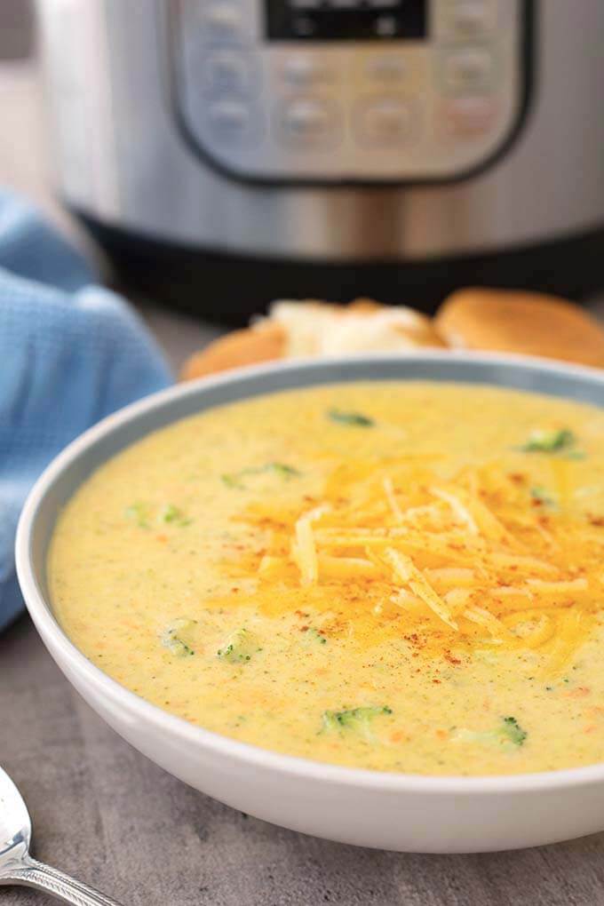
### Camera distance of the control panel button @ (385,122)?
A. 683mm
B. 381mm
A.

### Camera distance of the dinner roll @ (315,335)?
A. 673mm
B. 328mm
A.

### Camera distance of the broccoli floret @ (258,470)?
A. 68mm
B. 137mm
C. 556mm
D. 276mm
C.

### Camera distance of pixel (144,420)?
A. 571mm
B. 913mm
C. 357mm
A.

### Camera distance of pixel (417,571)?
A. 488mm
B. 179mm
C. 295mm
A.

